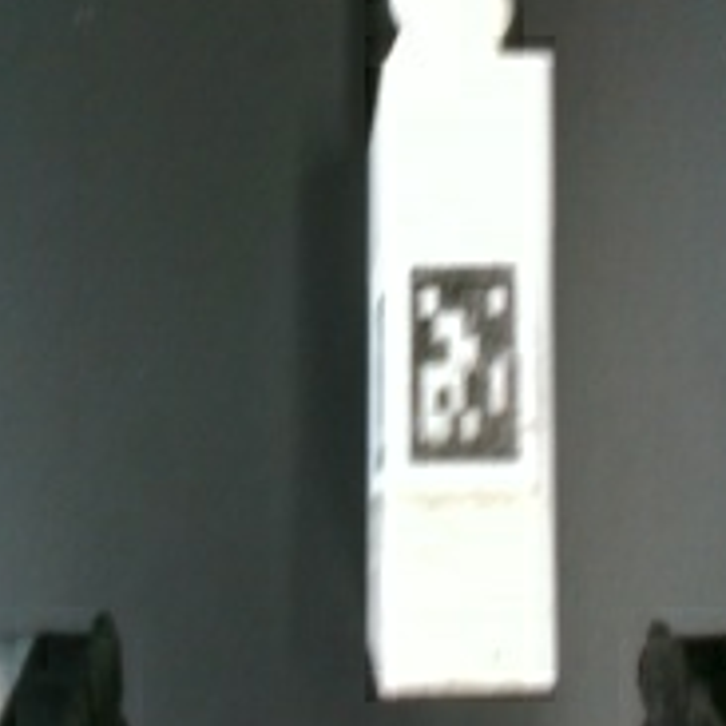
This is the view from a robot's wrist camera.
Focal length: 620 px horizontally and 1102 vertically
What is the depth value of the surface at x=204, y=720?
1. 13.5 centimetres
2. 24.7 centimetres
1
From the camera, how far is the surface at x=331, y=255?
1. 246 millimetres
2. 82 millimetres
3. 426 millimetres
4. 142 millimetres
4
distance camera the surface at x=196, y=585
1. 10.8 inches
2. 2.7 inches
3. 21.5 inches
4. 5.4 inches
4
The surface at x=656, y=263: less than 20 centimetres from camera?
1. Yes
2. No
1
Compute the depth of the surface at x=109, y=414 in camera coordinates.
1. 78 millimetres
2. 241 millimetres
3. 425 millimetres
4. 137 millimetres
4
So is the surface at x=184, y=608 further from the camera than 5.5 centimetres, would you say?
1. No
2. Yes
2
